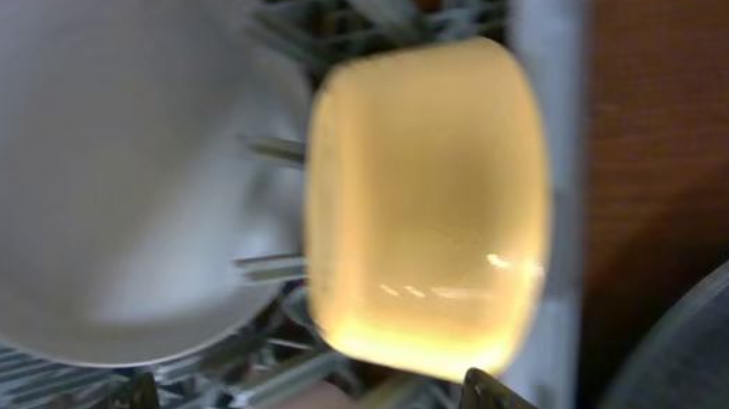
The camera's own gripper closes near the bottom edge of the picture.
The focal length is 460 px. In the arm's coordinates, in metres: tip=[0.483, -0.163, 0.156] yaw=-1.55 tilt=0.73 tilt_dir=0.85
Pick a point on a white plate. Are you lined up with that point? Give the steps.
White plate: at (66, 94)
Spot straight below the gripper: (406, 347)
Error right in the image: about -0.138 m
Error up in the image: about 0.093 m
Image right, in the arm's axes = (cos(yaw), sin(yaw)) = (cos(-1.55), sin(-1.55)) = (0.021, -1.000)
Image up, in the arm's axes = (-sin(yaw), cos(yaw)) = (1.000, 0.021)
Move = error right * image right + error up * image up = -0.138 * (0.021, -1.000) + 0.093 * (1.000, 0.021) = (0.090, 0.140) m
Goal = tip + move = (0.483, -0.163) + (0.090, 0.140) = (0.573, -0.023) m
Distance to move = sqrt(0.090^2 + 0.140^2) = 0.166 m
Lined up (within 0.02 m)? 0.166 >= 0.02, so no
